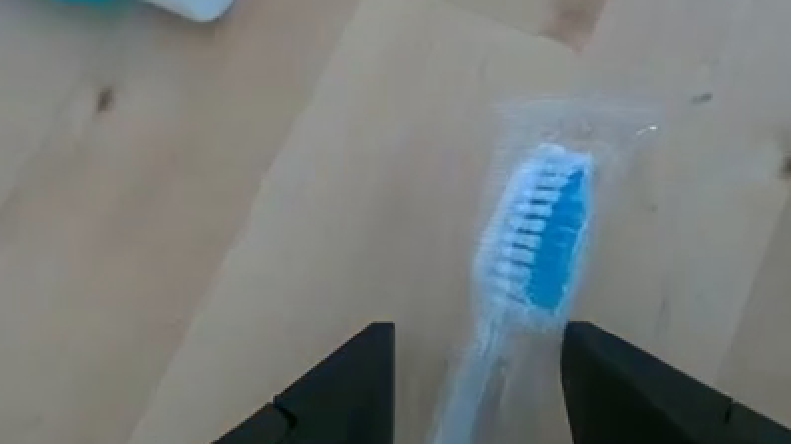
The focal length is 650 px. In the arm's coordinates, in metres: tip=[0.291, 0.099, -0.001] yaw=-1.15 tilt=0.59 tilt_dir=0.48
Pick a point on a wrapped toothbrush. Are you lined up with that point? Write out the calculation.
Wrapped toothbrush: at (521, 297)
Where the gripper would land: (473, 346)
Offset right in the picture ≈ 0.008 m
Offset up in the picture ≈ 0.008 m
Picture right, in the arm's axes = (cos(yaw), sin(yaw)) = (cos(-1.15), sin(-1.15)) = (0.408, -0.913)
Picture up, in the arm's axes = (-sin(yaw), cos(yaw)) = (0.913, 0.408)
Move = offset right · picture right + offset up · picture up = 0.008 · (0.408, -0.913) + 0.008 · (0.913, 0.408) = (0.011, -0.004) m
New position = tip + move = (0.291, 0.099) + (0.011, -0.004) = (0.302, 0.095) m
Distance to move = √(0.011² + (-0.004)²) = 0.012 m
Lined up (within 0.02 m)? 0.012 < 0.02, so yes
